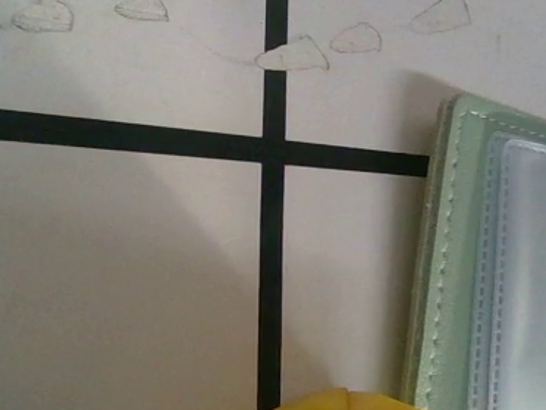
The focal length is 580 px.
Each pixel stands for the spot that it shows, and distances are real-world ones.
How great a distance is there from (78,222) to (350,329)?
0.149 feet

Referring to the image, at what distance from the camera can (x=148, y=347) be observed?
3.25 inches

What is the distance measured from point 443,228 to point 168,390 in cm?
5.0

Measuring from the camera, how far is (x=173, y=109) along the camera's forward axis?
0.09 meters

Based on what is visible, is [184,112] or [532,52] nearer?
[184,112]

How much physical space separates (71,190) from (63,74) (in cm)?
1.5

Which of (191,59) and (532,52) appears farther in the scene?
(532,52)

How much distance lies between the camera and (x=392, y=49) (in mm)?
102

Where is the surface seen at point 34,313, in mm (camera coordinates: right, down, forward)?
(-30, 14, 77)

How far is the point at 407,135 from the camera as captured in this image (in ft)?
0.34

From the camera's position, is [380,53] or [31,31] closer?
[31,31]

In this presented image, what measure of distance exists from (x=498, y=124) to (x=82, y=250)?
0.232ft

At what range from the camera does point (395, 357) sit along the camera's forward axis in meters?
0.10

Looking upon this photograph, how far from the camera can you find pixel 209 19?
89mm

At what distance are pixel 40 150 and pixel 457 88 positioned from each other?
7.3cm

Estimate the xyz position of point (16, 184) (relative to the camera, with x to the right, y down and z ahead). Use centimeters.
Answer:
(-3.2, -0.3, 7.7)

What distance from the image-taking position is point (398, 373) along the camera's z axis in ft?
0.33

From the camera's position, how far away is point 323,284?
0.09m

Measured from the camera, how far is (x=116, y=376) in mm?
81

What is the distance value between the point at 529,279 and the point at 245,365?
53 mm

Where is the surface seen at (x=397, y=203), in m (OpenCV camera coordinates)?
(0.022, 0.000, 0.101)
